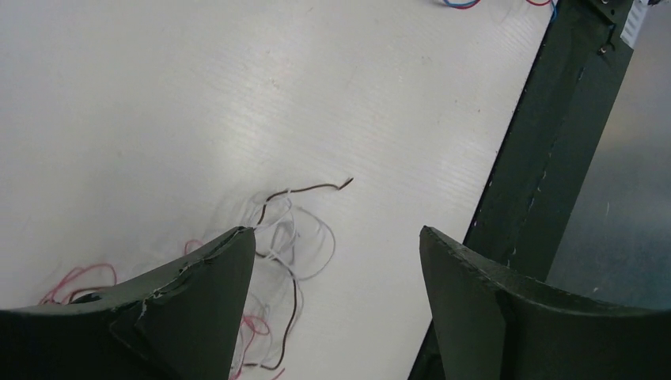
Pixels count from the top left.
I want the one farther from the camera, the surface at (373, 68) or the surface at (108, 242).
Answer: the surface at (373, 68)
what is distance of the surface at (540, 99) to the camera
Answer: 366 mm
the surface at (345, 32) or the surface at (497, 153) nearer to camera
Answer: the surface at (345, 32)
Estimate the distance between the camera and the surface at (91, 158).
Answer: 229 mm
So how far is the surface at (373, 68) from the surface at (540, 99)?
Answer: 201 mm
Estimate depth: the surface at (498, 24).
Answer: 334 mm
